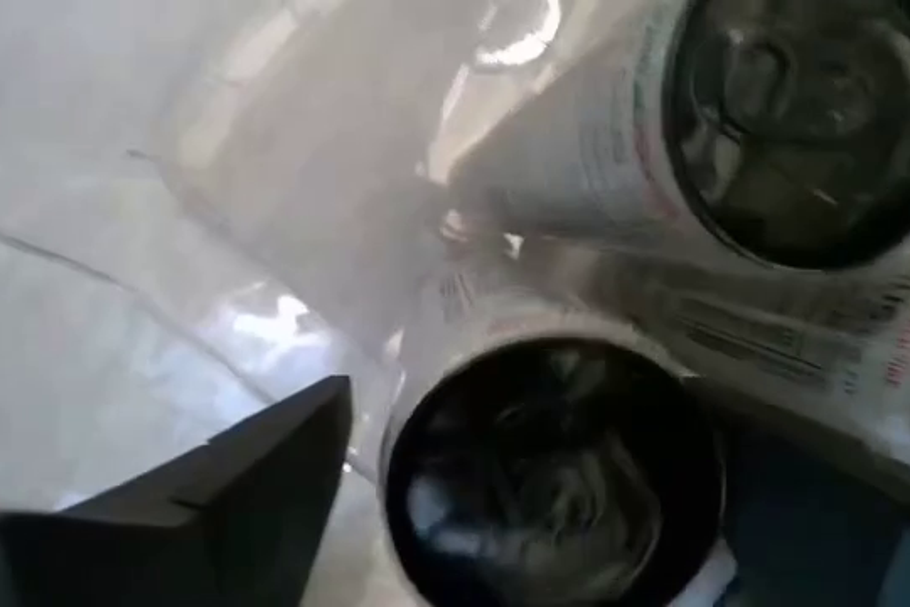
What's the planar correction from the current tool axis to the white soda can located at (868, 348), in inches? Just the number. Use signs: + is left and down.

(-2.5, -0.5)

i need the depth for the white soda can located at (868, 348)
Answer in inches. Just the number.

4.0

